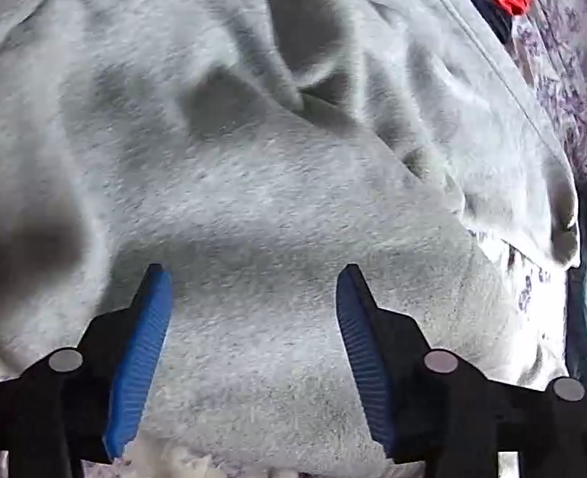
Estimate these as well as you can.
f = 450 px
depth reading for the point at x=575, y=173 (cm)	66.1
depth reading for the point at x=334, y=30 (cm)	18.9
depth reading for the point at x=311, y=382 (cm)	18.5
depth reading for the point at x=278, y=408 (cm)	17.4
